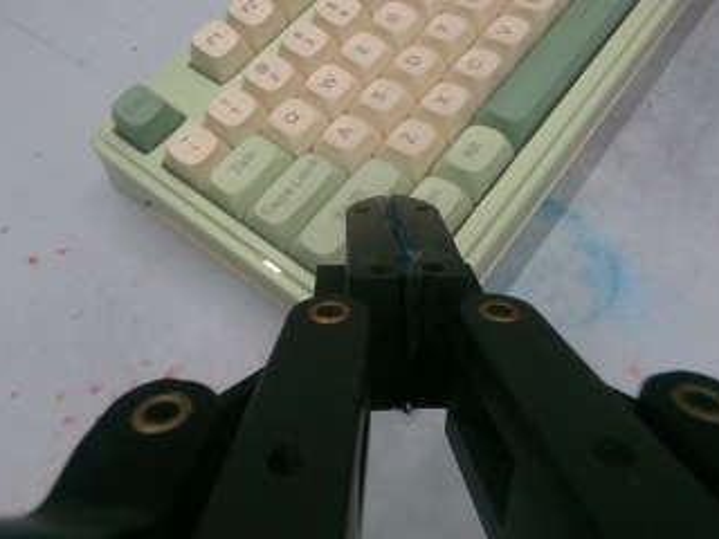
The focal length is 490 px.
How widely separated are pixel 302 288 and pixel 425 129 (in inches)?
2.49

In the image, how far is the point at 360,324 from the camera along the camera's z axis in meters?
0.076

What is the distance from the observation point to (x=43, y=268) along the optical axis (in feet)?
0.620

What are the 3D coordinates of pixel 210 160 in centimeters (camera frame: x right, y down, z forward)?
(-4.8, -3.5, 15.8)

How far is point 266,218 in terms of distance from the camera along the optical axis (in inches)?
5.76

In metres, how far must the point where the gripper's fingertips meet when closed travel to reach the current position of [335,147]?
0.060

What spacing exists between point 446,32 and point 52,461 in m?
0.193

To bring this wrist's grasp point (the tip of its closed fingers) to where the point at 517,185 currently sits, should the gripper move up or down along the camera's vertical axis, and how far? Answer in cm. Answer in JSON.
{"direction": "up", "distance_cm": 2.2}

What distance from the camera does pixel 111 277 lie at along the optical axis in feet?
0.599

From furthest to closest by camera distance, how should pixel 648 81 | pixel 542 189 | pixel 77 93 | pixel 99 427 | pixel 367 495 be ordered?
pixel 77 93 → pixel 648 81 → pixel 542 189 → pixel 367 495 → pixel 99 427

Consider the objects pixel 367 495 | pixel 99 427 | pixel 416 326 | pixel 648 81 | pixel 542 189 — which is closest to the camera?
pixel 99 427

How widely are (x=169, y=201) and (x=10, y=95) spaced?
15.0cm

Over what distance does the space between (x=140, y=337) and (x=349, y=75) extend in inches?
4.58

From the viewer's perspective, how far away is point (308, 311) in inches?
3.11

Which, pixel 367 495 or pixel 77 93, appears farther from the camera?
pixel 77 93

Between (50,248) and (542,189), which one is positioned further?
(50,248)

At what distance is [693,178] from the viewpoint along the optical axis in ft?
0.544

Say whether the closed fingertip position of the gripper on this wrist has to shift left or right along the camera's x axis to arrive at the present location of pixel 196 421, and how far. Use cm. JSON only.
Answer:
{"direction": "left", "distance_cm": 2.6}

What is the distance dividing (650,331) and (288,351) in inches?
4.87

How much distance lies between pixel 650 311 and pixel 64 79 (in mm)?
274

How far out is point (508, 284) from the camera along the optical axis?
0.158m

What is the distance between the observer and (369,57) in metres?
0.171

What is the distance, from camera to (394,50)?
0.175 m

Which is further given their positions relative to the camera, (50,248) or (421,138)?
(50,248)

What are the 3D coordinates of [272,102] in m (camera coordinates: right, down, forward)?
(-0.030, -0.058, 0.169)

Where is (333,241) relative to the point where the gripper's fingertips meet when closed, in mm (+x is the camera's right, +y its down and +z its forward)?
(-13, -4, 32)

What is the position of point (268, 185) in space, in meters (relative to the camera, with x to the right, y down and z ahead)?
(-0.029, -0.027, 0.157)
